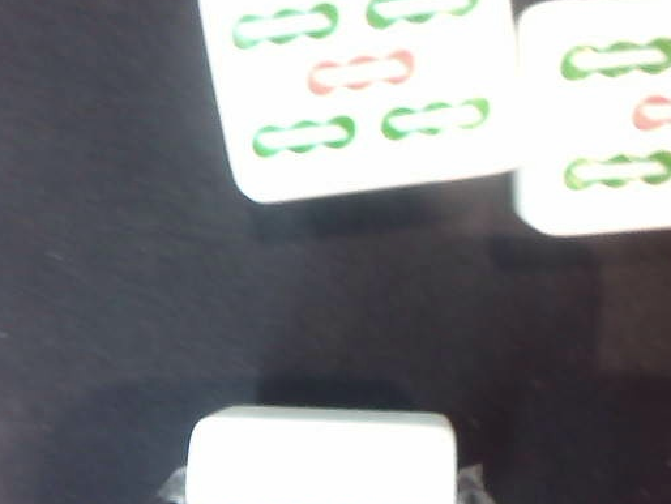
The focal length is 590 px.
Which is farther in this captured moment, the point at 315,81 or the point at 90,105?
the point at 90,105

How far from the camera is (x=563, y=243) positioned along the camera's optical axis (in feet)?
0.374

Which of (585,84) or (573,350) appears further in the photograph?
(573,350)

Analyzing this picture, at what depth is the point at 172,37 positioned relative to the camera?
0.381ft

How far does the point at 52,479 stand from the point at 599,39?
0.466 ft

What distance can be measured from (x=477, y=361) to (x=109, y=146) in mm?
86

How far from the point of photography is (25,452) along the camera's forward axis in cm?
13.7

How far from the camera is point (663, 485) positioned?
0.394ft

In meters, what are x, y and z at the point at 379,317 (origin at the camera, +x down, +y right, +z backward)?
(0.014, 0.009, -0.122)

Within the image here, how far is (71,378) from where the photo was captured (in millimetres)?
132

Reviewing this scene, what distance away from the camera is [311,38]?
0.094 m

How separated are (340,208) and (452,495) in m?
0.057

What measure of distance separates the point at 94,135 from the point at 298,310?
5.3cm

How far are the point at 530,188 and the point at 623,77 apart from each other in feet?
0.069

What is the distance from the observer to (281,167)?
0.097 meters

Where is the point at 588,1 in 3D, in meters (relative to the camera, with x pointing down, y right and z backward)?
(-0.037, 0.038, -0.088)

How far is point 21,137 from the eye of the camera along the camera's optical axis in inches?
4.88

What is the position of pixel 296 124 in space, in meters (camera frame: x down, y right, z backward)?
(-0.020, -0.006, -0.096)

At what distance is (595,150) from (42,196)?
106 mm

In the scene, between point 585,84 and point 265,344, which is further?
point 265,344

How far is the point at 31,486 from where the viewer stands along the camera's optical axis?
139mm
